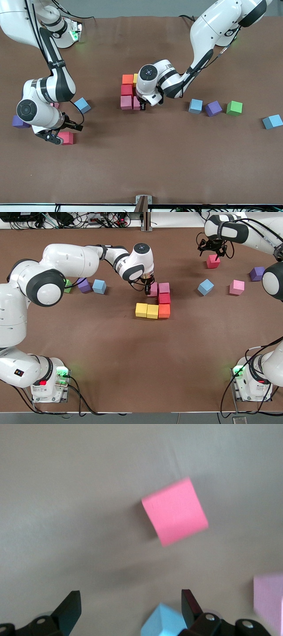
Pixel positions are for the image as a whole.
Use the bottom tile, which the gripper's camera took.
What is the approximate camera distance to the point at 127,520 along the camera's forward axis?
0.257 meters

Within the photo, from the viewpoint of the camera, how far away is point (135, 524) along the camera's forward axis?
0.847 ft

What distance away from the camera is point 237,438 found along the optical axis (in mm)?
230

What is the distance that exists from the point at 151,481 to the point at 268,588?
233 millimetres

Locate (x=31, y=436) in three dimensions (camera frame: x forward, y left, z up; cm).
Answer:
(23.3, 15.2, 13.0)

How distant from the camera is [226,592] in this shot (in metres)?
0.282

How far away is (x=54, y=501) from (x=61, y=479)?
0.034m

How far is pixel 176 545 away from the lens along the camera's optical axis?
0.870 ft

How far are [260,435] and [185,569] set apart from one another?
216mm

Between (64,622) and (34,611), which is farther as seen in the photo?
(34,611)

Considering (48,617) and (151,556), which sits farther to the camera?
(151,556)

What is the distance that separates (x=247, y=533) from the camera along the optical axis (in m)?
0.259

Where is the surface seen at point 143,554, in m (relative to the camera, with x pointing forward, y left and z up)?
(0.269, -0.001, -0.037)

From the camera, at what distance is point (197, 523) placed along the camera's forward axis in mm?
198

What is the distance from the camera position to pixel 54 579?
0.281m

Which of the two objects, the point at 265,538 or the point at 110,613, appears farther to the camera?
the point at 110,613

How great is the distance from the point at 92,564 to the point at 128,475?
0.150 meters
